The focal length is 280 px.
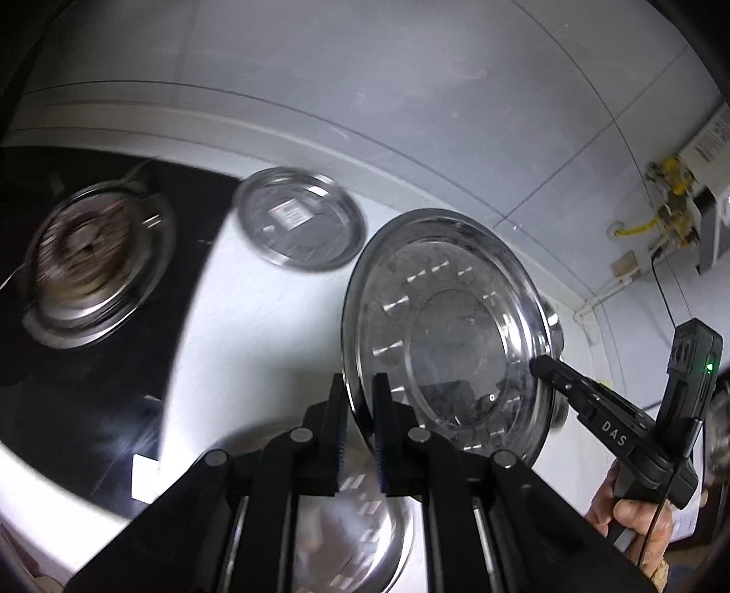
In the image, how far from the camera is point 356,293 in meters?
0.129

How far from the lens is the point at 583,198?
35.9 centimetres

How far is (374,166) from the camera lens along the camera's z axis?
0.367m

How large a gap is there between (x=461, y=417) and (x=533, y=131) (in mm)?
383

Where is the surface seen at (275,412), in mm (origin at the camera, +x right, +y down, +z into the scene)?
(-71, 88, 210)

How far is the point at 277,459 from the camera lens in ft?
0.218

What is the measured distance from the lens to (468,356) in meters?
0.176

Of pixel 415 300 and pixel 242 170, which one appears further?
pixel 242 170

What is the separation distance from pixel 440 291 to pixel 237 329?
0.171m

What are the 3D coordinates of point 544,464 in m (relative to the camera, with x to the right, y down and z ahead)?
(0.299, 0.259, 0.327)

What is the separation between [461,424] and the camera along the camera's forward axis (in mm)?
157

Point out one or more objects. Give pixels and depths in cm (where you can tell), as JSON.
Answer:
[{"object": "white counter", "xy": [255, 347], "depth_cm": 22.9}, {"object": "black stovetop", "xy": [91, 356]}]

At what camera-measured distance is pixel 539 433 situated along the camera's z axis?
166 millimetres

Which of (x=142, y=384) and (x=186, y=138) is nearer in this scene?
(x=142, y=384)

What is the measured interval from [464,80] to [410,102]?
7.7 cm

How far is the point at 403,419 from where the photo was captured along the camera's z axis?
0.094m

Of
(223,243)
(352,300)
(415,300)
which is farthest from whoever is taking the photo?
(223,243)

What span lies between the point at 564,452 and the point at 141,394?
626 mm
